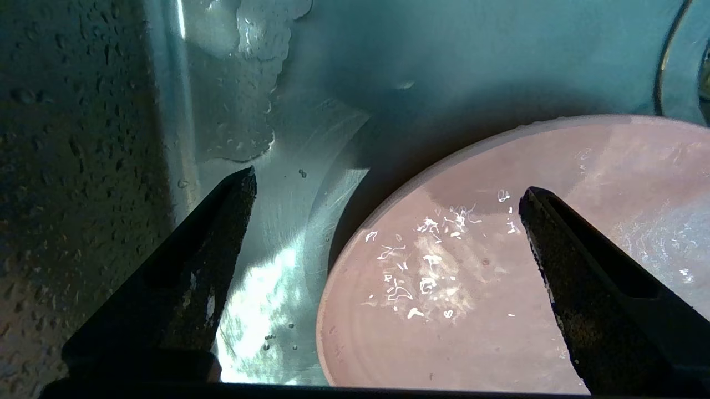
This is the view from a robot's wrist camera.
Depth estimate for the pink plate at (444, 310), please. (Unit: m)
0.165 metres
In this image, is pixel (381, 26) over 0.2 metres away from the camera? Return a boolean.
false
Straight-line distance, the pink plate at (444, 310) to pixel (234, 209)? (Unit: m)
0.106 metres
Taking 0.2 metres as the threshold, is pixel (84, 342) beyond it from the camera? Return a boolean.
false
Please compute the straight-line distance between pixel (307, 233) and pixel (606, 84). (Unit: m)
0.133 metres
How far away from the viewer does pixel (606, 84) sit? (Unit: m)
0.137 metres
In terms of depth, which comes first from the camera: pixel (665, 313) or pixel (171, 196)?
pixel (665, 313)
